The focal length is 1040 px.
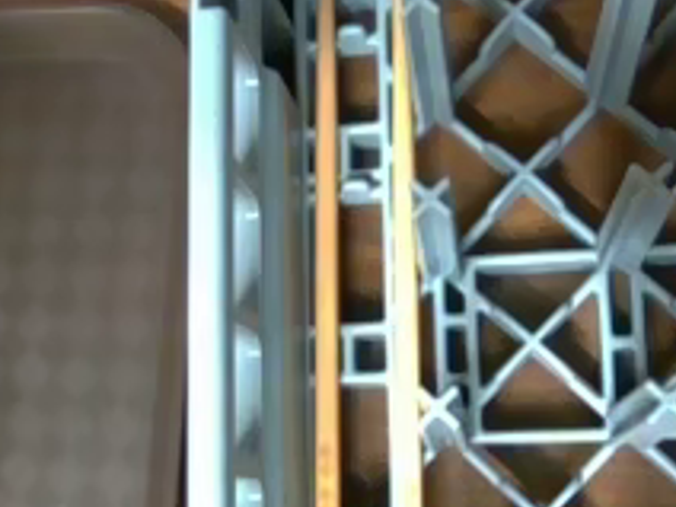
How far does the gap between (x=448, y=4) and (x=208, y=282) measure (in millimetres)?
155

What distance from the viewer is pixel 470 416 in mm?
321

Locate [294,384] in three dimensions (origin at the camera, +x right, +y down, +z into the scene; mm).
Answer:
(-13, 39, 309)

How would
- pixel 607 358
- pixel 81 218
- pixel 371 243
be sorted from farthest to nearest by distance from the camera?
pixel 81 218, pixel 371 243, pixel 607 358

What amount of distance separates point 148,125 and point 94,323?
0.242 feet

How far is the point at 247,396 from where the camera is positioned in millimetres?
264

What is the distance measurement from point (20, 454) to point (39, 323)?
4.7 cm

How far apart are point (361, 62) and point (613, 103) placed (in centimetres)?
8.2

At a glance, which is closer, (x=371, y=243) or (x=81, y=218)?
(x=371, y=243)

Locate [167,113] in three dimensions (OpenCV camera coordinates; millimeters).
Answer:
(-62, -50, 374)

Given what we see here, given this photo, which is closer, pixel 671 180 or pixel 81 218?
pixel 671 180

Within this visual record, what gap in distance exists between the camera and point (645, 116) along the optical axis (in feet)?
1.122

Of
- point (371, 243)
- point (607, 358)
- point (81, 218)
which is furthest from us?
point (81, 218)

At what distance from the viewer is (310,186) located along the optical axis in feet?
1.119

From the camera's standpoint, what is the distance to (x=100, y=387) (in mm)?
352

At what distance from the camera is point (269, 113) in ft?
1.012

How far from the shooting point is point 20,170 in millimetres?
377

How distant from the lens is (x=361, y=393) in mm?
328

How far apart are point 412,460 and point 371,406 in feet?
0.084

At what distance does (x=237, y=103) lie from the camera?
27.7 cm

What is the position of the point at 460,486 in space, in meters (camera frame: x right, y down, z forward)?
(0.038, 0.073, 0.325)

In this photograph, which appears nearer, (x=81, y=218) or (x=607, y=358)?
(x=607, y=358)
